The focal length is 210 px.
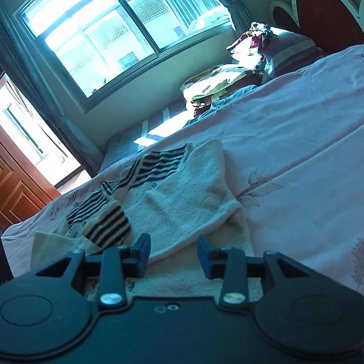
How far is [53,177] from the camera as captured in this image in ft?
11.153

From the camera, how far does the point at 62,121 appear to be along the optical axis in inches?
65.52

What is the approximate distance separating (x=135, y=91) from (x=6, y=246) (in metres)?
1.615

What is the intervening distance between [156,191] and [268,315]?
0.300m

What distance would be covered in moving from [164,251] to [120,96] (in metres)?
1.838

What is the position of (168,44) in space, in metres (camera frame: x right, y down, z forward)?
(-0.110, -1.309, 1.657)

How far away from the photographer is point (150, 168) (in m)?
0.420

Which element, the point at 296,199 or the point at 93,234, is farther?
the point at 93,234

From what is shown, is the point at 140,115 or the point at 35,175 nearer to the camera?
the point at 140,115

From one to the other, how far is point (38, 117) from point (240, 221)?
4143 mm

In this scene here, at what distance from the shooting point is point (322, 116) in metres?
0.277

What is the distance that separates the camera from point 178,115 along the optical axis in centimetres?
146.6

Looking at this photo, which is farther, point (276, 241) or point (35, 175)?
point (35, 175)

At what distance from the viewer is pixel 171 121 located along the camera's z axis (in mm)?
1454

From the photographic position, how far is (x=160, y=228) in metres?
0.275

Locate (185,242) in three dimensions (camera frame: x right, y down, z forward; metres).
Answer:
(0.005, 0.069, 0.230)

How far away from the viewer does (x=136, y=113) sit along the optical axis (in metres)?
1.857
